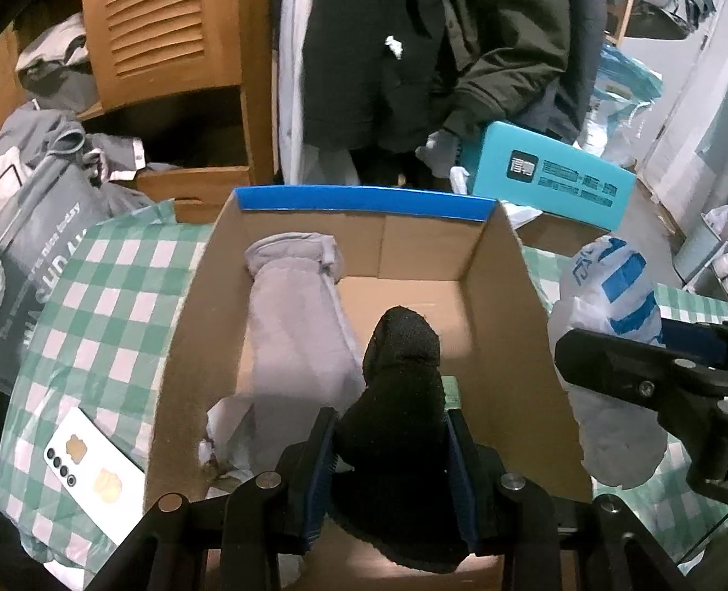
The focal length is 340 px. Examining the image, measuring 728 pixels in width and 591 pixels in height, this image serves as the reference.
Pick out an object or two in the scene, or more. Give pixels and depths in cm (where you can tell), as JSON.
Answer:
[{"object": "grey rolled garment", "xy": [297, 322], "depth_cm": 25.1}, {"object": "white phone", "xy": [91, 462]}, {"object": "open cardboard box", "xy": [506, 311], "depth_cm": 24.2}, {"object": "black sock", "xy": [402, 399], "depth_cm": 10.2}]

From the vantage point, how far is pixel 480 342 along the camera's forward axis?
11.31 inches

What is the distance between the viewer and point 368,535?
81 millimetres

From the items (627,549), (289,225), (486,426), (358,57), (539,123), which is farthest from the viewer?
(539,123)

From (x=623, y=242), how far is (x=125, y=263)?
467 mm

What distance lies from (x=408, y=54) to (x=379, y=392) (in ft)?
1.821

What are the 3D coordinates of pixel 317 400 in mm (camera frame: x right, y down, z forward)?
(-33, 72, 224)

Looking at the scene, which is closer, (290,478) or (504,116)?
(290,478)

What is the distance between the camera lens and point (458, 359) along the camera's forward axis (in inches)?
11.62

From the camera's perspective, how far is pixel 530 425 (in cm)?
19.1

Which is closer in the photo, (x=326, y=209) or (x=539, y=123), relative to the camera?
(x=326, y=209)

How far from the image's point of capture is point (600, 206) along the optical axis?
0.522 m

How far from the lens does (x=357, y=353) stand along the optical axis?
0.878 ft

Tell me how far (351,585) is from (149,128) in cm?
106.8

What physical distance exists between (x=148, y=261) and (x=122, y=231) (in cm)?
8.2

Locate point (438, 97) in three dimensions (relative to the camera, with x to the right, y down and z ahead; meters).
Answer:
(0.132, -0.376, 0.544)

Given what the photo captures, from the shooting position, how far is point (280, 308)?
0.249 metres

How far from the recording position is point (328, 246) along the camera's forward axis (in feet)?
0.930
